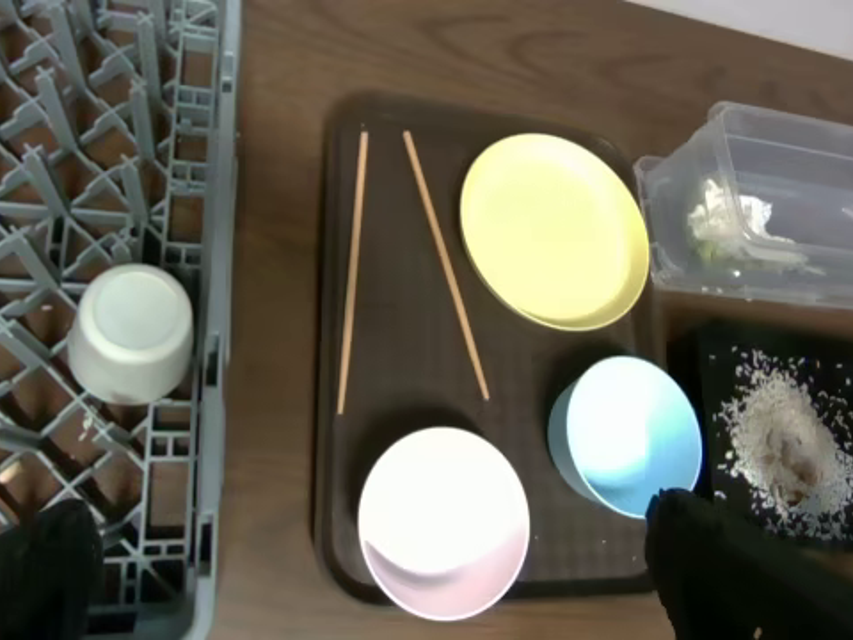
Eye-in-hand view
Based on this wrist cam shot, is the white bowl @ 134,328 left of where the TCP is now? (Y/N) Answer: Y
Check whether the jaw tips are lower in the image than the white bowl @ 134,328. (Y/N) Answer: Y
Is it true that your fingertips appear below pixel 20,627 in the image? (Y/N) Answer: N
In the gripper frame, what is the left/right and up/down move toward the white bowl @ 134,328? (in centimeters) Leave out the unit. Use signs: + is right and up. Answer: -12.2, -6.4
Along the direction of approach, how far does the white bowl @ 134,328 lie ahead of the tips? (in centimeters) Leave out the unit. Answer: 20.0
